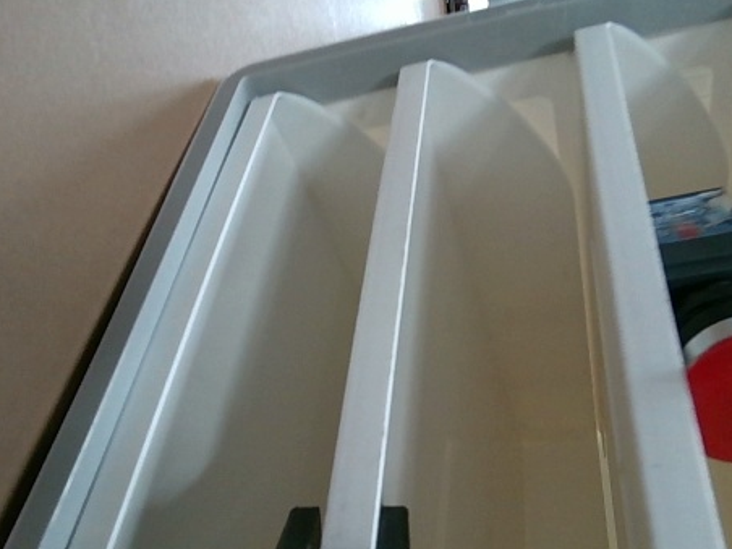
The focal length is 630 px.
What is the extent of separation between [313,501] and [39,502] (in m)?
0.11

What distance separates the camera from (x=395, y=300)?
17.3 centimetres

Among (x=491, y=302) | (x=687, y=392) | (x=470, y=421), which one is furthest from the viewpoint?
(x=491, y=302)

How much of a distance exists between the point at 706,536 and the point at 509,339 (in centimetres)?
21.8

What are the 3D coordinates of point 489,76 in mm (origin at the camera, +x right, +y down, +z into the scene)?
(50, -80, 256)

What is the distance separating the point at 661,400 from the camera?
0.13 meters

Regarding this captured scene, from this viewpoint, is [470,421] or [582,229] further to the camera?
[582,229]

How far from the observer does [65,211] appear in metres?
0.18

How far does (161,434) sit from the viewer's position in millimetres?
174

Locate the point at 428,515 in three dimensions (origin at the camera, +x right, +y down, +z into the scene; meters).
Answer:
(0.017, 0.067, 0.171)

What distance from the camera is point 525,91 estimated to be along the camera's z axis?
0.840ft

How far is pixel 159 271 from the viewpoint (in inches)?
7.98

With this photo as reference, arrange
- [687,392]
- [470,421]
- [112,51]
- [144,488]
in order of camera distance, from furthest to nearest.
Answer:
[470,421] → [112,51] → [144,488] → [687,392]

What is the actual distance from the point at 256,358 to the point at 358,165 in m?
0.10

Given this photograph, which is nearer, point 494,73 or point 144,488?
point 144,488

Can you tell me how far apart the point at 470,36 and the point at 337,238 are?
112 millimetres

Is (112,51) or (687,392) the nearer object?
(687,392)

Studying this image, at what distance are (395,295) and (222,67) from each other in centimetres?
15.8

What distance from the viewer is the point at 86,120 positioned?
7.73 inches

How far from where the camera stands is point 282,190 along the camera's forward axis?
0.27 meters

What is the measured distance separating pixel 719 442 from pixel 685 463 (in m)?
0.03

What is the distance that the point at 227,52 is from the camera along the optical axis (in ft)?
0.93

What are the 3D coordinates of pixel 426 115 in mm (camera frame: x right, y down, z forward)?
(24, -62, 247)
